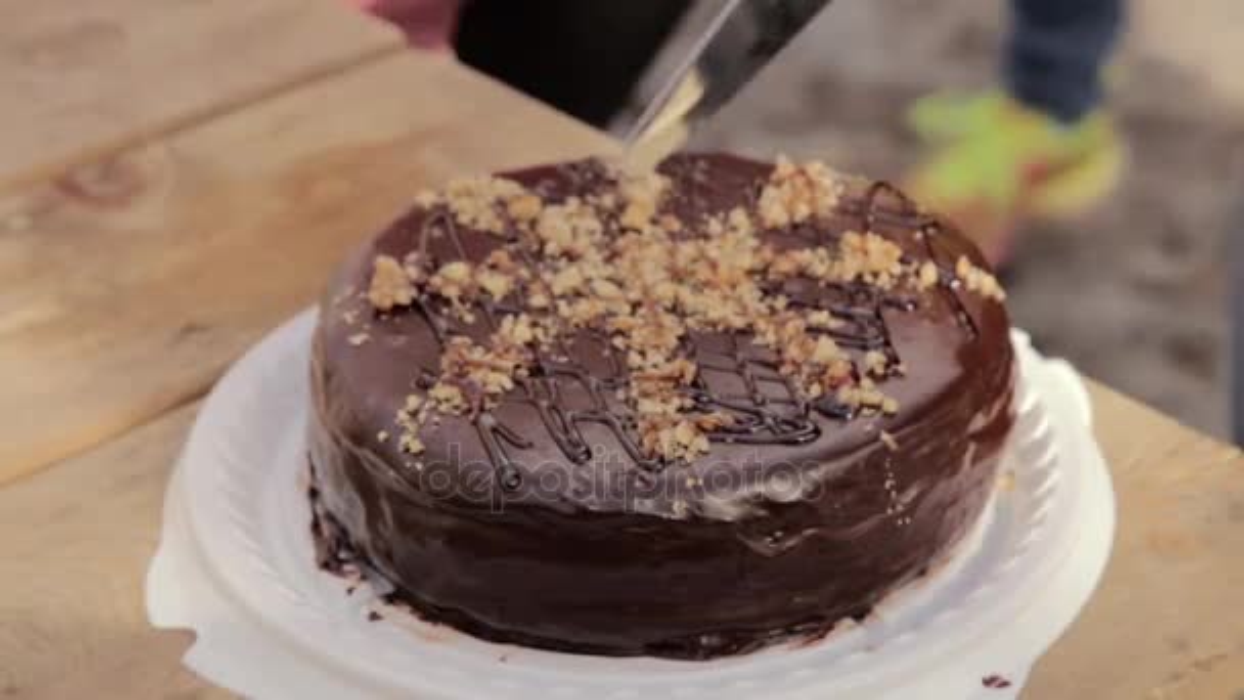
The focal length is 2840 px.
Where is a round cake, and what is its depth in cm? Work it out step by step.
Position in the image: (653, 406)
Edges: (309, 430), (1009, 375)
Apparent size = sqrt((1009 - 309)**2 + (430 - 375)**2) = 702 px
Actual size ~ 22.0 cm
Distance = focal length * actual size / apparent size = 2840 * 22.0 / 702 = 89.0 cm
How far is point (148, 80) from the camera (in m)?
1.18
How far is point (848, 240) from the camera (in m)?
0.95
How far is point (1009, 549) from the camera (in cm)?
90.7
